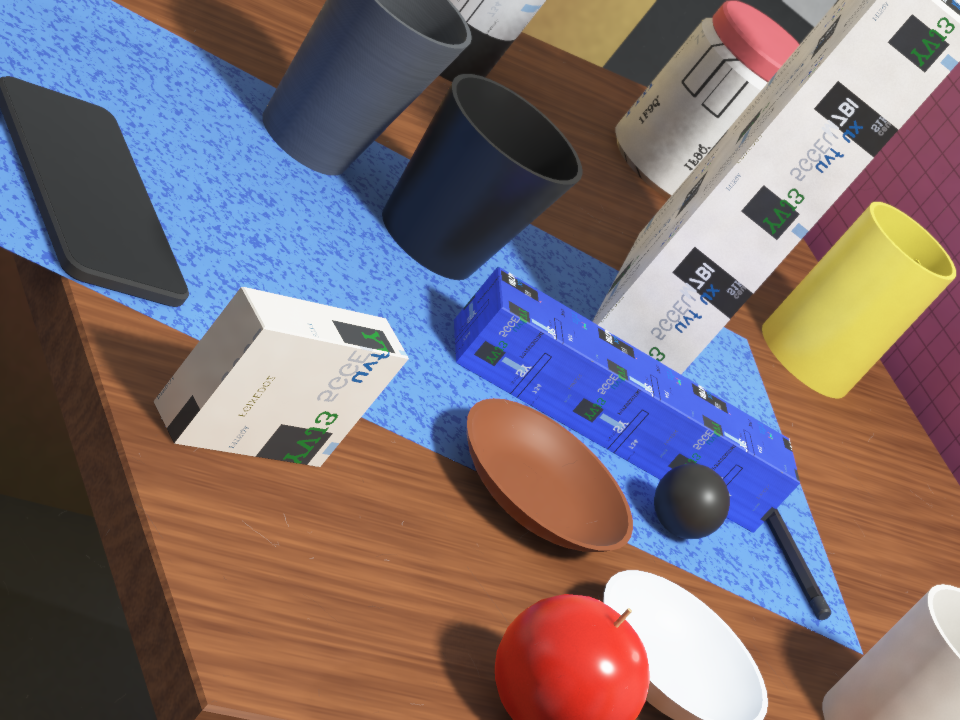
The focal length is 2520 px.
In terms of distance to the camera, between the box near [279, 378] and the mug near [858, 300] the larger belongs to the mug.
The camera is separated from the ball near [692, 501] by 1.31 meters.
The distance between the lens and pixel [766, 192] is 1.37 meters.
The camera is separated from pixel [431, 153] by 1.36 meters.
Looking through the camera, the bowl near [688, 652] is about 1.23 meters away.
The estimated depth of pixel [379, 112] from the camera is 1.37 meters.
